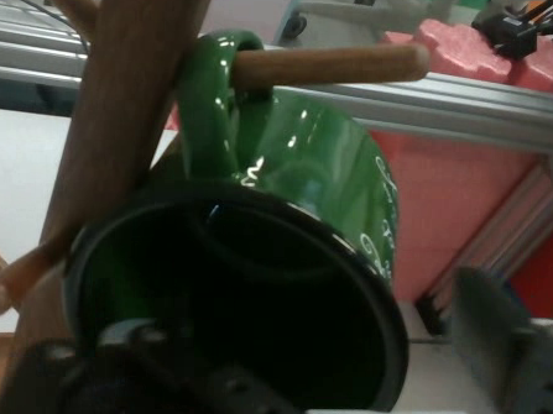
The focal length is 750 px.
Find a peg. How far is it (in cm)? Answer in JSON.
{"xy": [330, 64], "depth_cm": 18.5}
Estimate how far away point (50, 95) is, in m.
0.92
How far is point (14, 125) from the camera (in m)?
0.58
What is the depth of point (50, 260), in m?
0.21
